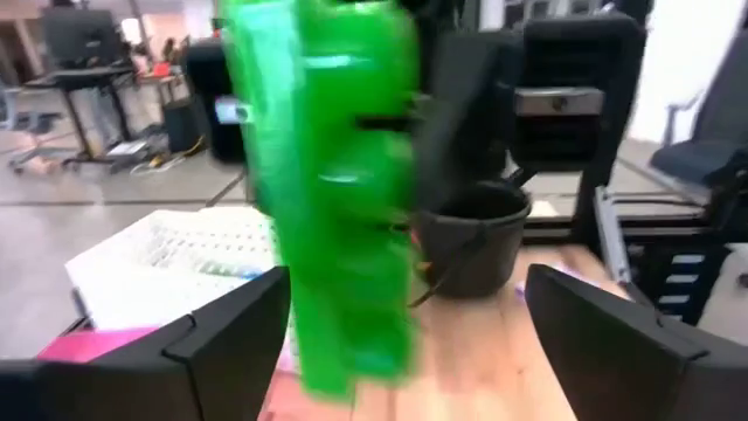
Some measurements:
Where does the brick located at (340, 200) sit, left or right, with respect to the gripper?
=> left
camera image wise should i go up or down to be aiming at the brick located at (340, 200)
=> up
